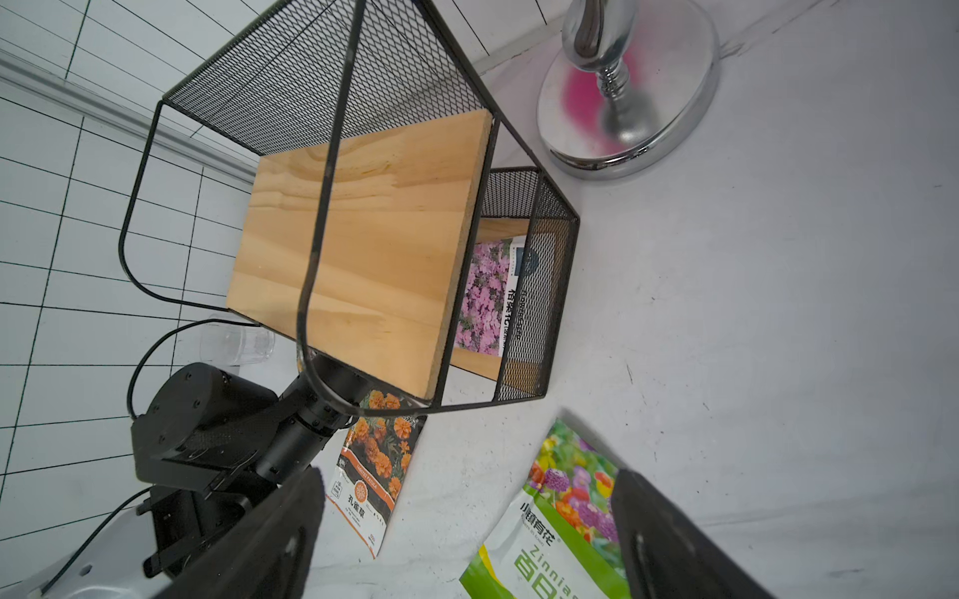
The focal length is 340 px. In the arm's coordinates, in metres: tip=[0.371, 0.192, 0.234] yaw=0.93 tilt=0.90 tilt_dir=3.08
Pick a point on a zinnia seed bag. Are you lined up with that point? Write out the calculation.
Zinnia seed bag: pixel (547, 554)
Spot straight below the gripper: (624, 427)
Offset right in the image ≈ -0.068 m
Offset up in the image ≈ -0.097 m
Image right, in the arm's axes = (cos(yaw), sin(yaw)) = (cos(0.93), sin(0.93)) = (0.598, 0.802)
Image up, in the arm's axes = (-sin(yaw), cos(yaw)) = (-0.802, 0.598)
Move = offset right × image right + offset up × image up = -0.068 × (0.598, 0.802) + (-0.097) × (-0.802, 0.598) = (0.037, -0.113) m
Target = tip + move = (0.371, 0.192) + (0.037, -0.113) = (0.408, 0.079) m
Distance to move = √(0.037² + (-0.113)²) = 0.119 m
Lined up (within 0.02 m)? 0.119 ≥ 0.02, so no
